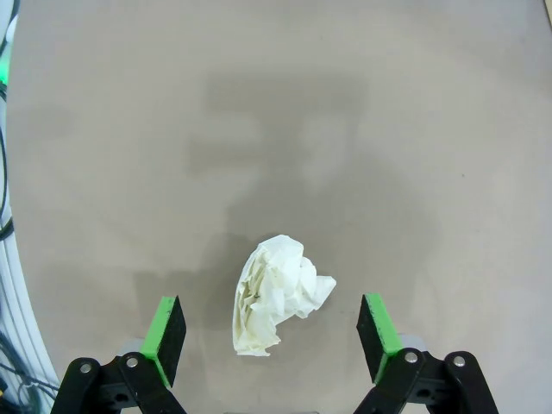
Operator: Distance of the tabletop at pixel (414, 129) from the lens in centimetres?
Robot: Its depth is about 14.5 cm.
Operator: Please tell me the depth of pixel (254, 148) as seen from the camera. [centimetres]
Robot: It's 14.7 cm away.
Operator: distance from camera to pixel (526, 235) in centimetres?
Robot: Roughly 15.6 cm.
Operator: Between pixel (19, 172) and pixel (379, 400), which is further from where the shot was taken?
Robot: Pixel (19, 172) lies farther out.
